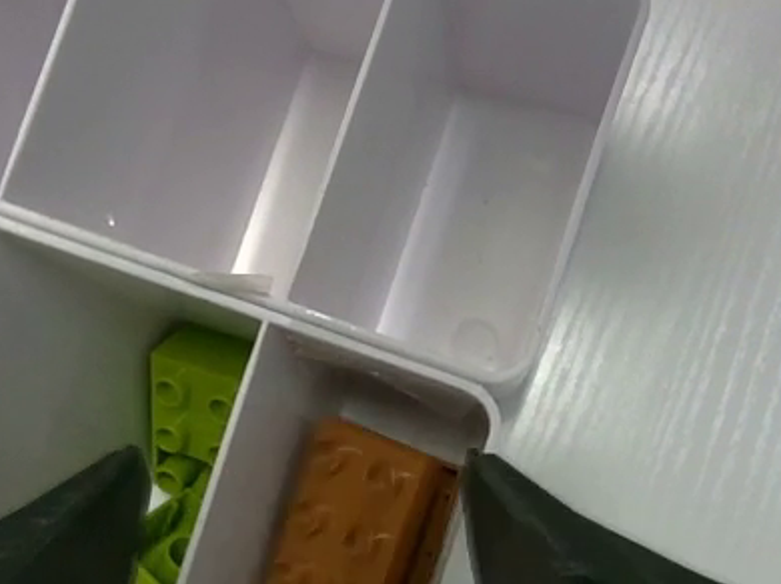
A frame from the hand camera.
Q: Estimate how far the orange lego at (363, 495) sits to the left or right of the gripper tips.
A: 1.3 cm right.
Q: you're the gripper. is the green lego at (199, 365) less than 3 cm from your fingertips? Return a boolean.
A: False
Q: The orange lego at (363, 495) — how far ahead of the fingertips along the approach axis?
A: 1.7 cm.
